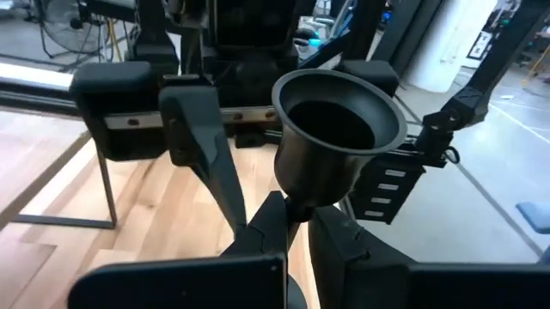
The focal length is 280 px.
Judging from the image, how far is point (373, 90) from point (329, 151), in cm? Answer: Looks like 3.2 cm.
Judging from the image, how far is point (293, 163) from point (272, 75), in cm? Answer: Looks like 10.9 cm.
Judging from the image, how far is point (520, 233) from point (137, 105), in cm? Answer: Looks like 229.8 cm.
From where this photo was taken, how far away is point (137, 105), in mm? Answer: Somewhere near 153 mm.
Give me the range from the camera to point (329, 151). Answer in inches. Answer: That's 2.7 in.
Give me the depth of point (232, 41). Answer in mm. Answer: 161 mm.
